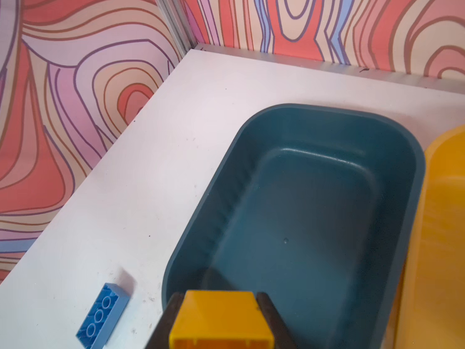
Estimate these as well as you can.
Does the light blue studded plastic brick measure wider than 3.7 in across?
Answer: no
How far away from the viewer does the yellow-orange rounded plastic tub sit (inches)?
Answer: The distance from the camera to the yellow-orange rounded plastic tub is 6.5 in.
